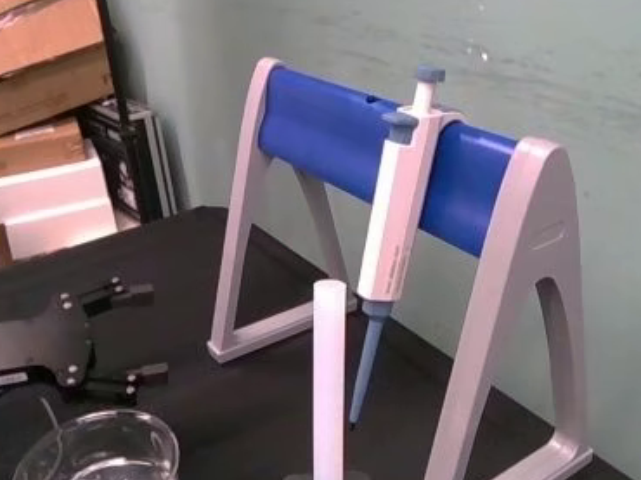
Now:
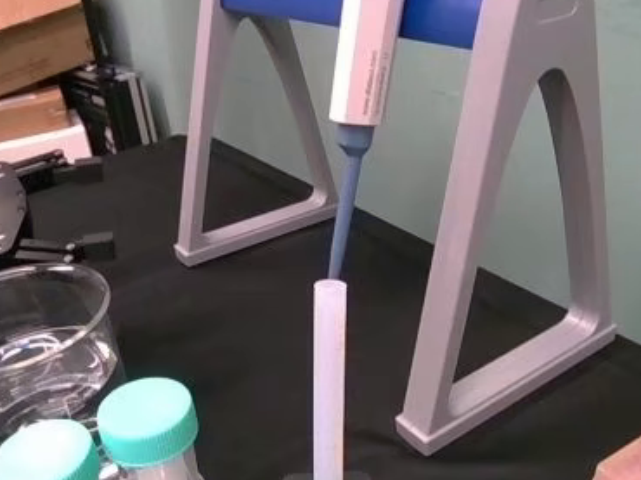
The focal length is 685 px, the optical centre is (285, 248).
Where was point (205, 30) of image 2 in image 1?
[243, 162]
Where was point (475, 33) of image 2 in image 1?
[482, 249]
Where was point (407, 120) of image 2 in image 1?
hidden
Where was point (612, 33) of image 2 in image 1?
[603, 150]
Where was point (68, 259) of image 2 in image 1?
[131, 391]
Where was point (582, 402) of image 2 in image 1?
out of view
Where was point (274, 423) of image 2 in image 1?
out of view
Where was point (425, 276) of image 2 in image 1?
[430, 383]
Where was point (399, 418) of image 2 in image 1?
out of view
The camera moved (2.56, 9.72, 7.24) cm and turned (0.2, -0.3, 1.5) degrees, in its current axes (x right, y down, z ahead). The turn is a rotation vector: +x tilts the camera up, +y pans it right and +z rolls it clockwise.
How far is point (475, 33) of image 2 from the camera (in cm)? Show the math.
Same point in image 1: (482, 249)
Lens distortion: small
Without the rotation = (482, 249) rotated by (-0.2, 0.3, -1.5) degrees = (486, 246)
Parallax in y = 246 - 33 = 213 px
Pixels from centre = 246 - 248 = -2 px
Depth = (focal length * move down - pixels from centre * move ahead) / parallax = (685 * 9.72 - (-2) * 7.24) / 213 = (6658.2 - (-14.48)) / 213 = 6672.68 / 213 = 31.3 cm
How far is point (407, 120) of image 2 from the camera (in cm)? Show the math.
Same point in image 1: hidden, so can't triangulate
Depth by eye: about 94.9 cm
